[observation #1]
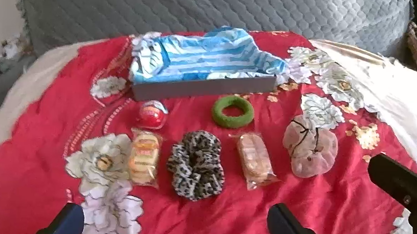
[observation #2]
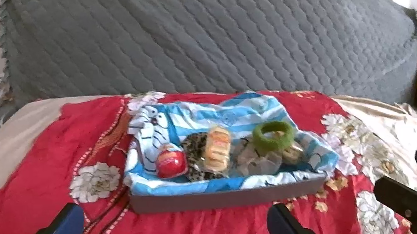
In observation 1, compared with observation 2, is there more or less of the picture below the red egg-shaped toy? more
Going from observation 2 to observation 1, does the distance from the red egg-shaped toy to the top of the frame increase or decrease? decrease
